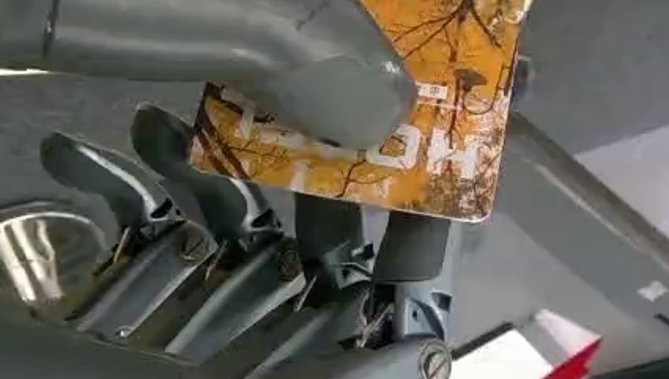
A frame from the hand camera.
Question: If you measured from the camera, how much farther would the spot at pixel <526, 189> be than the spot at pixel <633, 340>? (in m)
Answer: 0.24 m

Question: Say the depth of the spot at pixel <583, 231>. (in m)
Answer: 1.29 m

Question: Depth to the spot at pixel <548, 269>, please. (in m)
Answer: 1.24 m

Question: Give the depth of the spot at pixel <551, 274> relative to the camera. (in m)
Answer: 1.24 m

